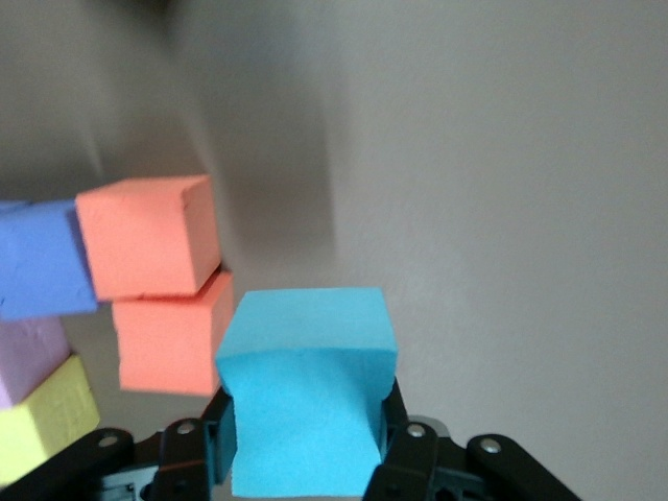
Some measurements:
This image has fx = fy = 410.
Along the viewing direction, how far away is the blue block at (309, 402)?
a: 0.134 meters
b: 0.067 meters
a
Along the viewing direction, how far away is the point at (233, 461)?
a: 0.141 meters
b: 0.223 meters
a
Along the viewing direction, how far away is the point at (353, 32)?
a: 0.247 meters
b: 0.118 meters
a
Along the viewing direction, how far away is the point at (70, 62)?
a: 0.251 meters
b: 0.147 meters
c: 0.427 meters
a
Along the viewing direction, how far away is the point at (172, 182)?
a: 0.258 meters
b: 0.545 meters
a
Along the viewing direction, how far away is the point at (289, 127)?
a: 0.392 meters
b: 0.264 meters
b
